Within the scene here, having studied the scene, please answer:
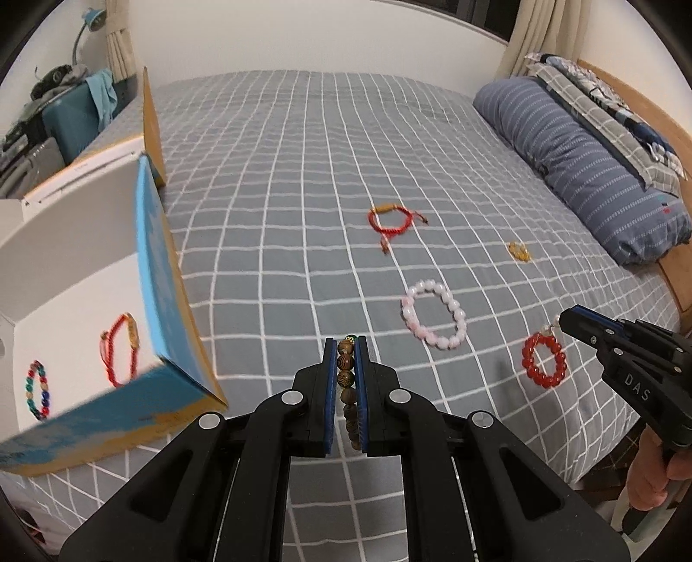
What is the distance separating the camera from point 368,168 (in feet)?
1.449

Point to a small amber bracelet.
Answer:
(519, 252)

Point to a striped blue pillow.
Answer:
(575, 169)

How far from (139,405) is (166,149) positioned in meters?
0.591

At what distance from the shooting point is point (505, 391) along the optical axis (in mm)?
215

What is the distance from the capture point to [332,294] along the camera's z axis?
0.853ft

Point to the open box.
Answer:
(173, 303)

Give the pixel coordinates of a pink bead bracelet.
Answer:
(435, 314)

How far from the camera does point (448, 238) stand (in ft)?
1.106

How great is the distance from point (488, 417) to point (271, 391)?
6.88 inches

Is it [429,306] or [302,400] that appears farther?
[429,306]

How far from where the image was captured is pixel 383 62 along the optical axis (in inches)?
31.60

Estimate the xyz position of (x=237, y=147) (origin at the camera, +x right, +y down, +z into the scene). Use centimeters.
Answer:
(-21.6, -27.6, 45.5)

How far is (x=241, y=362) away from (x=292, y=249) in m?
0.136

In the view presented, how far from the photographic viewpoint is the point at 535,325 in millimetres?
266

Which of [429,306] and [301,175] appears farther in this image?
[301,175]

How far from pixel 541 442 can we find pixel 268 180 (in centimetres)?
49.2

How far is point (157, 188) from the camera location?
35.5cm

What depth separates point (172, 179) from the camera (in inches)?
14.65

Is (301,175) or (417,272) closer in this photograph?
(417,272)

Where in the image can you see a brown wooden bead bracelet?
(346, 374)

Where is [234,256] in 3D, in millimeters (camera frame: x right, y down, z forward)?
(-119, -30, 272)

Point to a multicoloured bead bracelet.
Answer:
(38, 391)
